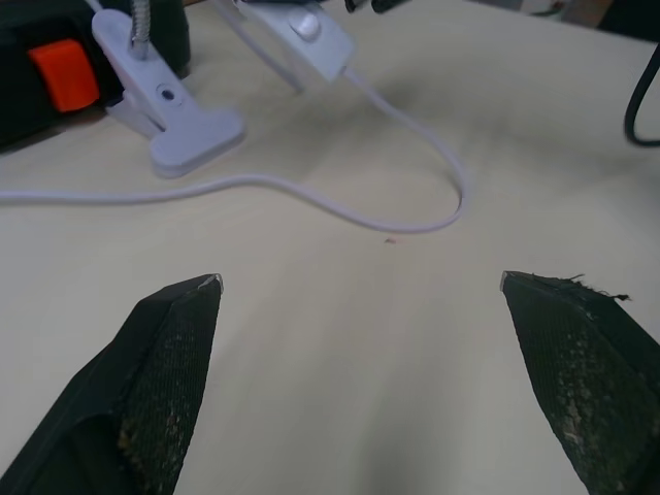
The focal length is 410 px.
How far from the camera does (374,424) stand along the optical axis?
0.539 ft

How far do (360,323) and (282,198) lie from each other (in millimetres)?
99

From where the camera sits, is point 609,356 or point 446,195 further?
point 446,195

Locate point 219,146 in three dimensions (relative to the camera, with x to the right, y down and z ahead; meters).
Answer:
(-0.075, -0.070, 0.276)

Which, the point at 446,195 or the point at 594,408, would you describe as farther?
the point at 446,195

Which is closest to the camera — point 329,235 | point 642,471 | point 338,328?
point 642,471

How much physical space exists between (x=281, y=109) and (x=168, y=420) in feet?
0.96

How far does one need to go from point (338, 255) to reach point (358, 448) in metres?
0.10

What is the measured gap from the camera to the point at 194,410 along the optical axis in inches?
3.19

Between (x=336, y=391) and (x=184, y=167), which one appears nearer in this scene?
(x=336, y=391)

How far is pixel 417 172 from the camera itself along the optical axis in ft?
0.92

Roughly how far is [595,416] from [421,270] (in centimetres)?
15.6

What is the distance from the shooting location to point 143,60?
0.26 metres

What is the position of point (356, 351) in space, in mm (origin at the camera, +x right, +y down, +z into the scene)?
(12, 47, 187)

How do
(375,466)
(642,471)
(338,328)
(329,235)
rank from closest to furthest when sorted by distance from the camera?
(642,471), (375,466), (338,328), (329,235)

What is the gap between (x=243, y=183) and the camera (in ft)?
0.86

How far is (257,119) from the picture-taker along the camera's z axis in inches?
12.36

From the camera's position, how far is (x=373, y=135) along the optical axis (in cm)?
30.9

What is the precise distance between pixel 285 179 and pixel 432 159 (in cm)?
11.0

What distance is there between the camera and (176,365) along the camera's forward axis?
0.240 feet

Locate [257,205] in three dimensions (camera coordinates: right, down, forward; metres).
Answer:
(-0.044, -0.027, 0.249)

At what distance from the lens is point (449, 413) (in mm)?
168
